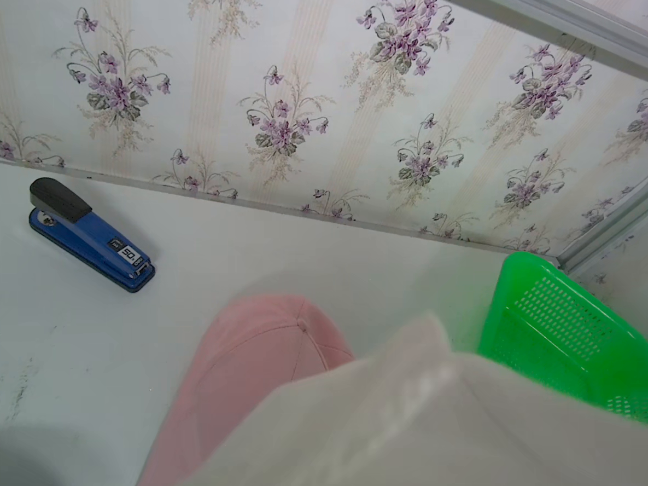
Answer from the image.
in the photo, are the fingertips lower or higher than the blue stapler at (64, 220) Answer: Lower.
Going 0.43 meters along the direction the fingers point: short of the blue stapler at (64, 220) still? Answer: No.
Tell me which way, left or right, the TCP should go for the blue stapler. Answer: left
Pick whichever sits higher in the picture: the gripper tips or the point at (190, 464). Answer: The gripper tips.
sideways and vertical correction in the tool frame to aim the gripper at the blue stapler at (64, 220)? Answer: Left 0.306 meters; down 0.118 meters.
